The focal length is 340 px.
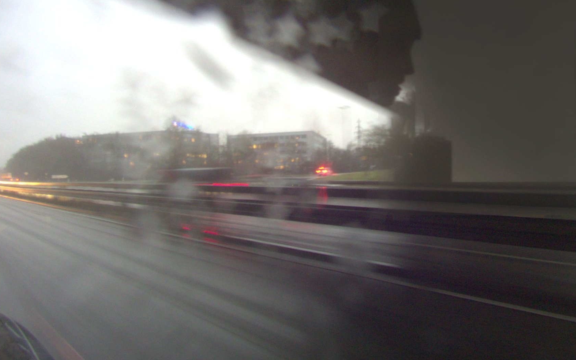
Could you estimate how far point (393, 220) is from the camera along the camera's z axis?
5.93 meters

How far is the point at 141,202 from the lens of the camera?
12418 mm

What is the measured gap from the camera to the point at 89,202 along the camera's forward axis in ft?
62.7

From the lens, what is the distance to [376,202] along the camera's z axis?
21.4 ft

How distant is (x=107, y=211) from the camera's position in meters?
15.1

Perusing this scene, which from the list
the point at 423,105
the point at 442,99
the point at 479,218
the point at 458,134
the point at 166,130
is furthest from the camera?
the point at 166,130

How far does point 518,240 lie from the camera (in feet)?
15.2

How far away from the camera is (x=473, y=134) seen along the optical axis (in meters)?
32.0

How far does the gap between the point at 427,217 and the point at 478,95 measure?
17.3 m

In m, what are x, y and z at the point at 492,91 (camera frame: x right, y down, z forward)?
(11.27, -4.74, 18.35)

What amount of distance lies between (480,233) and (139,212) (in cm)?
1323

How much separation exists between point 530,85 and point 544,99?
3135 mm

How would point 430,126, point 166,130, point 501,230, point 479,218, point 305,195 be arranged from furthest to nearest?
1. point 166,130
2. point 430,126
3. point 305,195
4. point 479,218
5. point 501,230

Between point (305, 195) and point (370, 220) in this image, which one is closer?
point (370, 220)

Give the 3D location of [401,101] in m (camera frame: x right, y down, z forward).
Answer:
(5.56, -3.72, 16.46)

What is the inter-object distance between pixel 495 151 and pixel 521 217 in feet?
99.0

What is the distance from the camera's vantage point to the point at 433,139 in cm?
1930

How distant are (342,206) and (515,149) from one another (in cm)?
2991

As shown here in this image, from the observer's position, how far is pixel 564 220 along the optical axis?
15.9ft

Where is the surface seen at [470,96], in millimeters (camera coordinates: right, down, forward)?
(10629, -4726, 19502)

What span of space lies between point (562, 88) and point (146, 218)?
55.0 feet

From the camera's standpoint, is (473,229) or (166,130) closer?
(473,229)

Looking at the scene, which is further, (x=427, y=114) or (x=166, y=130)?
(x=166, y=130)
